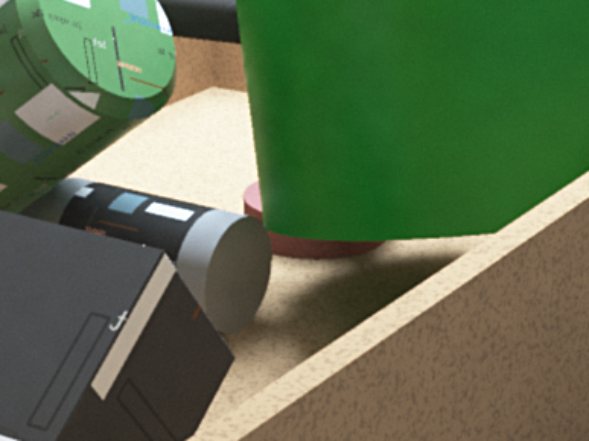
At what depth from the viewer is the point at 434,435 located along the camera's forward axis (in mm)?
521

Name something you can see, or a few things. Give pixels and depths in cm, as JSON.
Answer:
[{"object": "pot", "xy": [413, 85], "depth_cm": 69.1}, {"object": "jar", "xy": [29, 81], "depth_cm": 70.7}]

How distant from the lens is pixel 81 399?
544 millimetres

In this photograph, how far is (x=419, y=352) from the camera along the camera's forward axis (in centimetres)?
50.3

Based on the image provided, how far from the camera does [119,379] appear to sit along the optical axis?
0.56 m

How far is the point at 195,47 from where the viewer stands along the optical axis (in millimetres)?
1080

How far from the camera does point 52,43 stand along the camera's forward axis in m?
0.70

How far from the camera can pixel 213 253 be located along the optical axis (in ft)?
2.46

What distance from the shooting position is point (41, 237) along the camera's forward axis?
0.58 m
